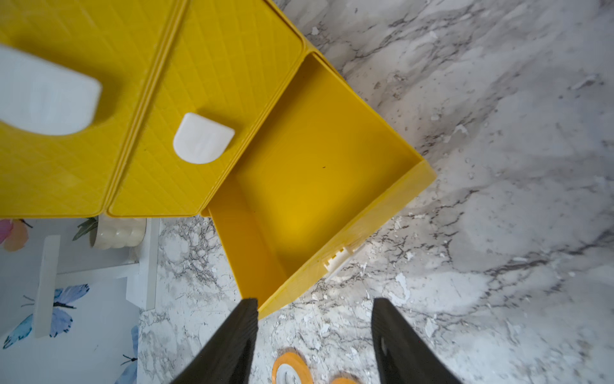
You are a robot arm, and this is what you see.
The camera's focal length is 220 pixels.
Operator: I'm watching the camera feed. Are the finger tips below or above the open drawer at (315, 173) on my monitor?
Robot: below
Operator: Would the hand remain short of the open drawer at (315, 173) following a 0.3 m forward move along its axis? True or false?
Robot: false
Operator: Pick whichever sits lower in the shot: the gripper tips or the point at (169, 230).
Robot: the gripper tips
